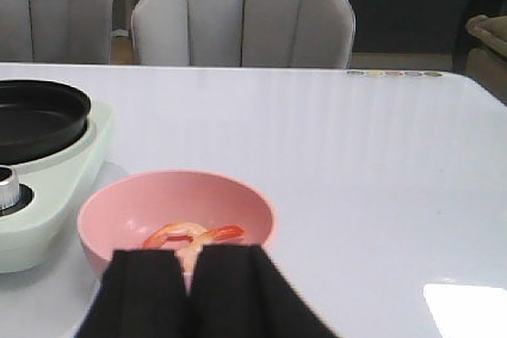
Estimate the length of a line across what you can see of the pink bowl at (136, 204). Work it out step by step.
Physical size ≈ 13.2 cm
Opposite edges: (79, 232), (263, 197)
Size in pixels = sqrt((263 - 79)^2 + (232 - 197)^2) = 187 px
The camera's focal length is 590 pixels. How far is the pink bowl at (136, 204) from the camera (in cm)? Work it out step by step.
Distance = focal length * physical size / size in pixels = 590 * 13.2 / 187 = 41.6 cm
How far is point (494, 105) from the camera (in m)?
0.754
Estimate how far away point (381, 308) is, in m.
0.399
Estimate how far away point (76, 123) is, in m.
0.493
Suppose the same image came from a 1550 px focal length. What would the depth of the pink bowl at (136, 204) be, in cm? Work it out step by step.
Distance = focal length * physical size / size in pixels = 1550 * 13.2 / 187 = 109.4 cm
